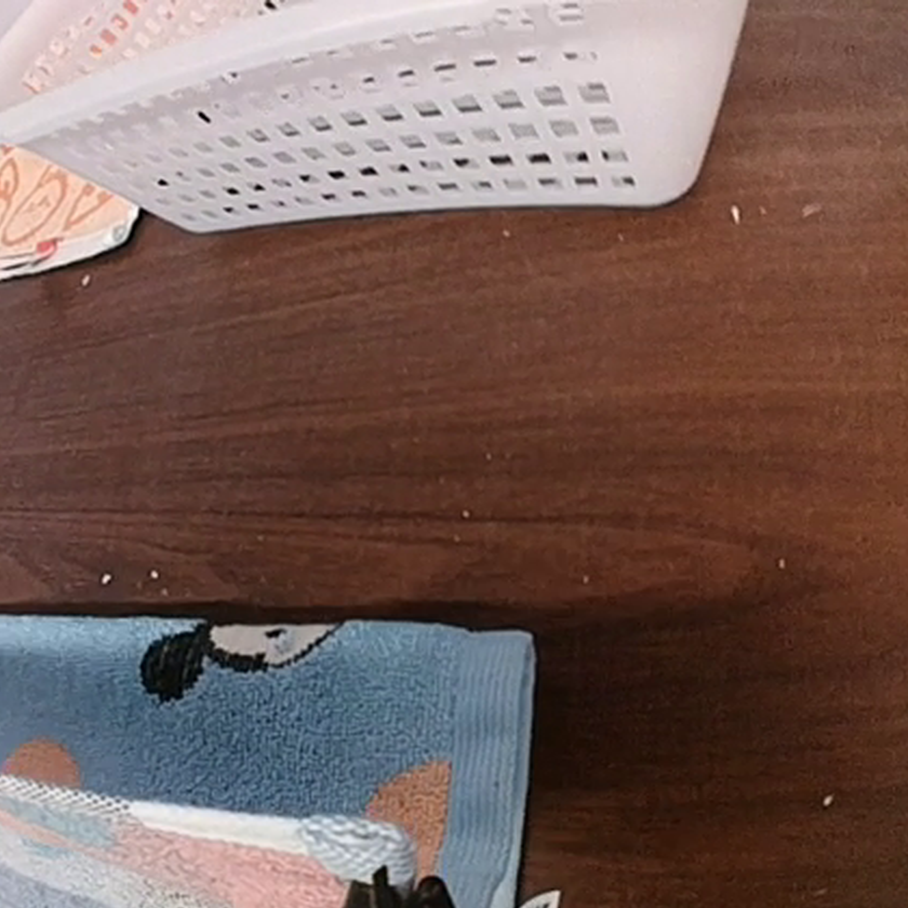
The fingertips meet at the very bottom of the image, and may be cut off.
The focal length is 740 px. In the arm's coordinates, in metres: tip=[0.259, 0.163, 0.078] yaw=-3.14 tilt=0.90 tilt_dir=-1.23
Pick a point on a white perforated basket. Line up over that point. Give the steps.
White perforated basket: pixel (221, 117)
Spot straight below the gripper: (518, 870)
Offset right in the picture ≈ -0.045 m
Offset up in the picture ≈ 0.181 m
Picture right, in the arm's axes = (cos(yaw), sin(yaw)) = (cos(-3.14), sin(-3.14)) = (-1.000, -0.002)
Picture up, in the arm's axes = (-sin(yaw), cos(yaw)) = (0.002, -1.000)
Move = offset right × picture right + offset up × picture up = -0.045 × (-1.000, -0.002) + 0.181 × (0.002, -1.000) = (0.045, -0.181) m
Target = tip + move = (0.259, 0.163) + (0.045, -0.181) = (0.304, -0.018) m
Distance to move = √(0.045² + (-0.181)²) = 0.187 m
Already lined up (within 0.02 m)? 0.187 ≥ 0.02, so no
